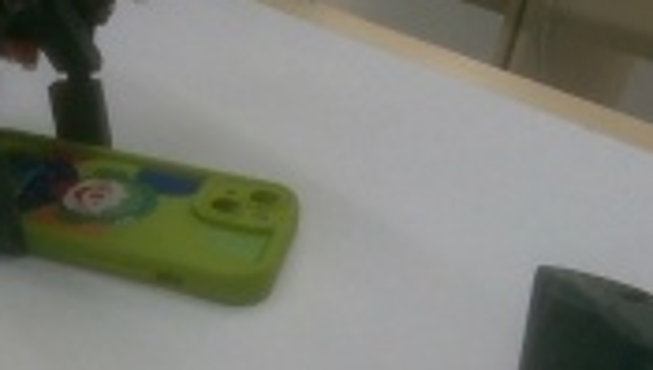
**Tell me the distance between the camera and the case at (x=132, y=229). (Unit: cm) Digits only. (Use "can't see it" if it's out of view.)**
29.8

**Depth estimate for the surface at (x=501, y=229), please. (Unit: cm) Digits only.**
37.1

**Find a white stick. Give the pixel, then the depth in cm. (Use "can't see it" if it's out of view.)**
can't see it

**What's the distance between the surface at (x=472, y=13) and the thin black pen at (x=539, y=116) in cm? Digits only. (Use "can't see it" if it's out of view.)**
can't see it

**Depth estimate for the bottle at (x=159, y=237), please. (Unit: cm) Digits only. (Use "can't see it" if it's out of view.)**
can't see it

